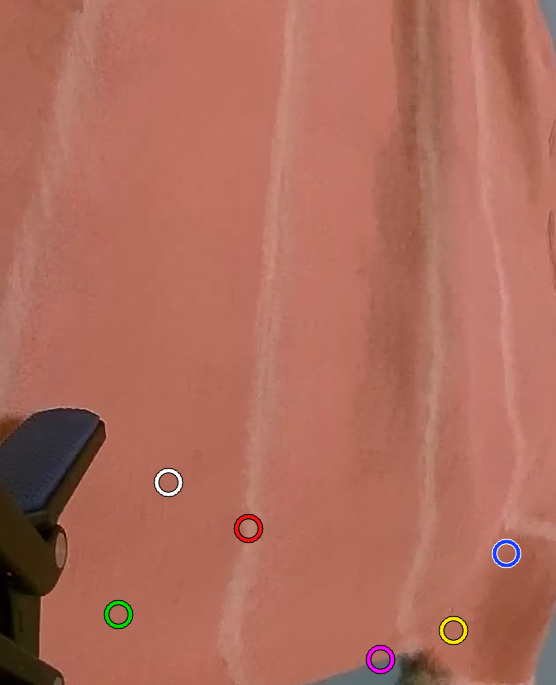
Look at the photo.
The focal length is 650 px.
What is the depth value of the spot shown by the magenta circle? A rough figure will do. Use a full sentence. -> By my estimate, the spot shown by the magenta circle is 26 cm from the camera.
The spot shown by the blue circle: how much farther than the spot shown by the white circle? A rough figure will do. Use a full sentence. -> The difference in camera distance, the spot shown by the blue circle minus the spot shown by the white circle, is 13 cm.
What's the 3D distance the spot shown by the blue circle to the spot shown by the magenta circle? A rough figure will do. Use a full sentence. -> The spot shown by the blue circle and the spot shown by the magenta circle sit about 10 cm from each other.
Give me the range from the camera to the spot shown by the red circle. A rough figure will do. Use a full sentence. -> The camera is separated from the spot shown by the red circle by 22 cm.
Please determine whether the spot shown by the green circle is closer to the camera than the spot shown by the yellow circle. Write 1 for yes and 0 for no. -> 1
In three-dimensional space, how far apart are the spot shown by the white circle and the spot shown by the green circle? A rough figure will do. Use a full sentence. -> The actual distance between the spot shown by the white circle and the spot shown by the green circle is close to 4 cm.
